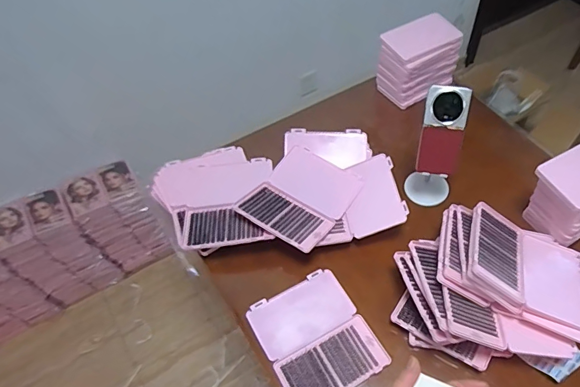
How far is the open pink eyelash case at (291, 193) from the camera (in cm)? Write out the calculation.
Opposite edges: (272, 171), (343, 216)
Real span ≈ 17.1 cm
Span in pixels = √((343 - 272)² + (216 - 171)²) = 84 px
Focal length ≈ 420 px
Distance = focal length · real span / span in pixels = 420 · 17.1 / 84 = 85.5 cm
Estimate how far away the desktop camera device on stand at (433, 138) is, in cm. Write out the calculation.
Opposite edges: (453, 85), (421, 206)
Real span ≈ 25.2 cm
Span in pixels = √((453 - 421)² + (206 - 85)²) = 125 px
Distance = focal length · real span / span in pixels = 420 · 25.2 / 125 = 84.7 cm
